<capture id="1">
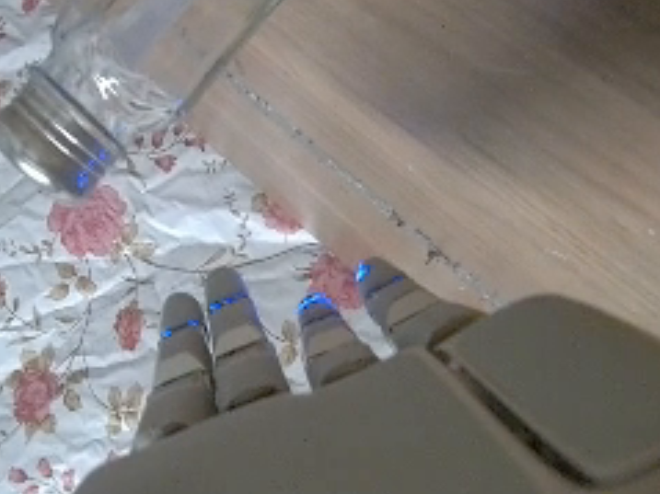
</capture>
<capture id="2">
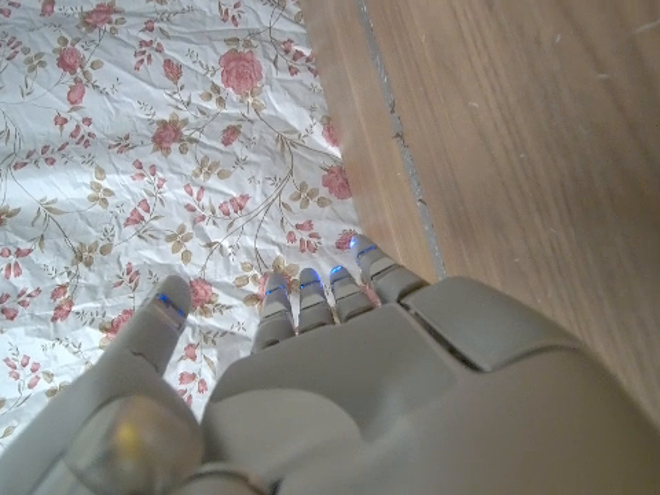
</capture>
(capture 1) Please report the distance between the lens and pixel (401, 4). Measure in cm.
Pixel (401, 4) sits about 17.1 centimeters away.

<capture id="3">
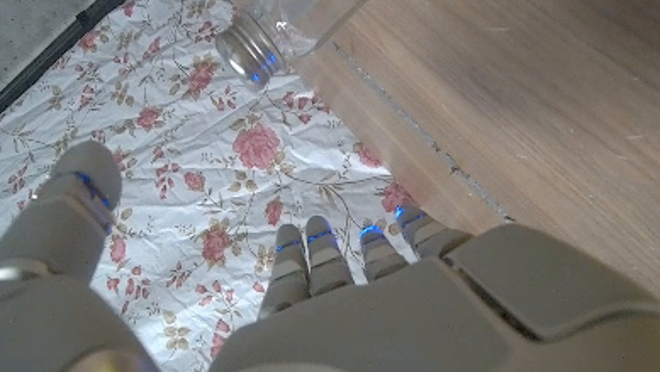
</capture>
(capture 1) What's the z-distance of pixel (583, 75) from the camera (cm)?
Roughly 14.5 centimeters.

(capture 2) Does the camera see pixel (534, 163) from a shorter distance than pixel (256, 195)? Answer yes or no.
yes

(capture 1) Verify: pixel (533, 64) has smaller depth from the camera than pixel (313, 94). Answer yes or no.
yes

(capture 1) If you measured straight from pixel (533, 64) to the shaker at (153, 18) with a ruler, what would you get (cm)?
roughly 9.8 centimeters

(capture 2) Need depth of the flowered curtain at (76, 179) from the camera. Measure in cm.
51.2 centimeters, roughly.

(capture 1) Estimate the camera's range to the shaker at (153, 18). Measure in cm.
16.6 centimeters from the camera.

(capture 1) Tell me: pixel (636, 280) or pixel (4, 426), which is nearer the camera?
Should be pixel (636, 280).

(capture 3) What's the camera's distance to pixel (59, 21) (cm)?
Its depth is about 88.0 centimeters.

